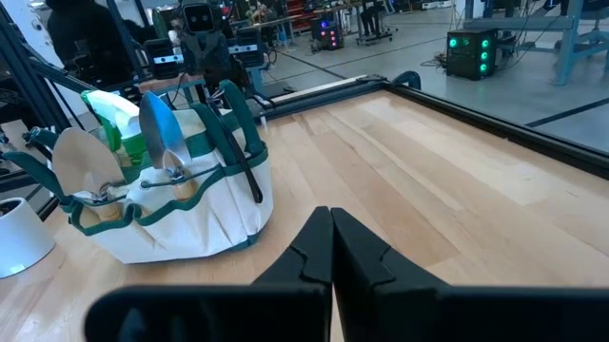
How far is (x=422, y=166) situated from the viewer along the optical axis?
0.420 meters

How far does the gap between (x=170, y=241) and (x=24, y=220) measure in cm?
23.8

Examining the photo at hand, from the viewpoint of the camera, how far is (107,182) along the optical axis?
0.276m

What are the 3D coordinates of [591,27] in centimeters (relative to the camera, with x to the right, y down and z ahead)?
(247.9, -122.1, 264.3)

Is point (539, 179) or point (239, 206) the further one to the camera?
point (539, 179)

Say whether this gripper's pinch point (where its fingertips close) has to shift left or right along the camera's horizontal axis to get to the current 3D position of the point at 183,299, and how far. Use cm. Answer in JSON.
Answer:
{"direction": "left", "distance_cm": 2.4}

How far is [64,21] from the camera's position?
67.77 inches

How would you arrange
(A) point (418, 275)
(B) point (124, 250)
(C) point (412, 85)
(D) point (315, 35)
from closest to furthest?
(A) point (418, 275) → (B) point (124, 250) → (C) point (412, 85) → (D) point (315, 35)

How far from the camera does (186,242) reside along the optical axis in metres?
0.306

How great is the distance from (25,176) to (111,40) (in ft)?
4.975

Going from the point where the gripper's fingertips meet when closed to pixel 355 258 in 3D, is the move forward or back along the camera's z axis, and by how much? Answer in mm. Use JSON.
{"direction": "back", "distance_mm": 37}

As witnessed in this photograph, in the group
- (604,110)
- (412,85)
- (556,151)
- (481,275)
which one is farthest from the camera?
(604,110)

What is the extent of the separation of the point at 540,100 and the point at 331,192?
9.622ft

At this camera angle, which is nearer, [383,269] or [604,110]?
[383,269]

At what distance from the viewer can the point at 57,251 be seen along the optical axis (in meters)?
0.412

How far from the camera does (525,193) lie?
0.332 metres

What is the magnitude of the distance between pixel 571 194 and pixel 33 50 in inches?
34.43

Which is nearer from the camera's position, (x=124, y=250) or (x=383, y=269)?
(x=383, y=269)

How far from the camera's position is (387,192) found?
38.3 cm

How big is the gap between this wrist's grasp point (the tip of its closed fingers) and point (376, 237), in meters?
0.030

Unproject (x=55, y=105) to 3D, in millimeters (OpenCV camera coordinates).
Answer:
(-497, -127, 615)

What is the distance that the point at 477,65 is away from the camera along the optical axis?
314.1 cm

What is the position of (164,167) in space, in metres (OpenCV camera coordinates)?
(-0.123, -0.001, 0.272)

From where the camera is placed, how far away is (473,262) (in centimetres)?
26.8

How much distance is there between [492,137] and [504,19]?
3484 millimetres

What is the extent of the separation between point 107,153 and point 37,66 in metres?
0.507

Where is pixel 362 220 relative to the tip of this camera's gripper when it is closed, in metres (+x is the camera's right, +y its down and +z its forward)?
(0.055, 0.040, 0.237)
